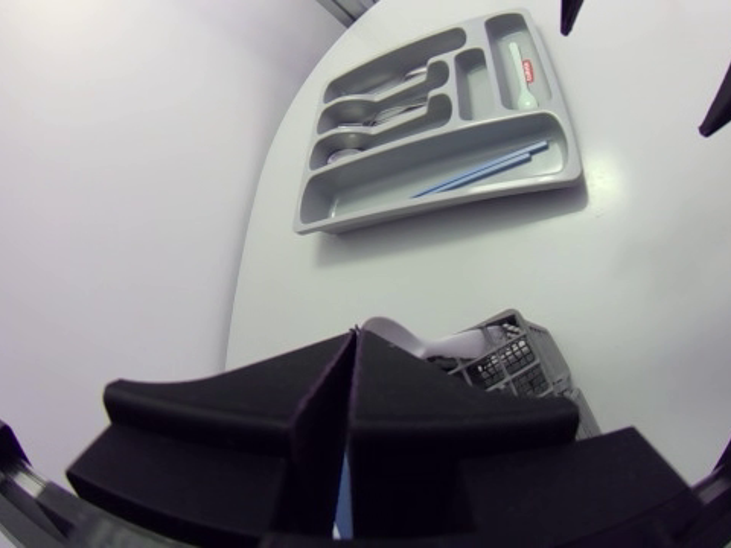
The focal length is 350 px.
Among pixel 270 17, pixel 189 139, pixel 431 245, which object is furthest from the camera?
pixel 270 17

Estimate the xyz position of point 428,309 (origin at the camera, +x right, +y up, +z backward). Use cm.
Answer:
(6.7, -3.9, -36.4)

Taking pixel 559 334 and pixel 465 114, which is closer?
pixel 559 334

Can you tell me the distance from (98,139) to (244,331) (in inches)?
17.55

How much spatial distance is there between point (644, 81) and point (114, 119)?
80.6 centimetres

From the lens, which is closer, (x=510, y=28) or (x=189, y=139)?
(x=510, y=28)

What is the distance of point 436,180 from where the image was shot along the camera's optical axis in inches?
15.55

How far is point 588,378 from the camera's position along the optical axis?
0.241m

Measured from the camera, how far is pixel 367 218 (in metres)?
0.389

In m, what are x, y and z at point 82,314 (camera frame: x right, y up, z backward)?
(-0.460, -0.076, -0.421)

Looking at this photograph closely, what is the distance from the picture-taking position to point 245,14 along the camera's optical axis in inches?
27.19

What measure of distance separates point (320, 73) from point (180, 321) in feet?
1.952

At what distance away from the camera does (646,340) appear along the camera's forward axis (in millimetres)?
214

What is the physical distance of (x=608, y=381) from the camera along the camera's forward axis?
0.749 ft

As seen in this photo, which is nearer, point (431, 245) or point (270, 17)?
point (431, 245)

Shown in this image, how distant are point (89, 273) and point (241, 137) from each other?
43.8 centimetres

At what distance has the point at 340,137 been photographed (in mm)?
475

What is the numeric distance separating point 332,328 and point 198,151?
0.461 meters

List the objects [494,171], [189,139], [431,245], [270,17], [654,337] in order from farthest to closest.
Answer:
[270,17], [189,139], [431,245], [494,171], [654,337]

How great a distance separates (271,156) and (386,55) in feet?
1.141

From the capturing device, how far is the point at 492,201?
34.3 centimetres

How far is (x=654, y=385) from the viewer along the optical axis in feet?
0.652

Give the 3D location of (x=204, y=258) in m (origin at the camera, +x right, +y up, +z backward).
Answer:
(-0.309, 0.027, -0.614)
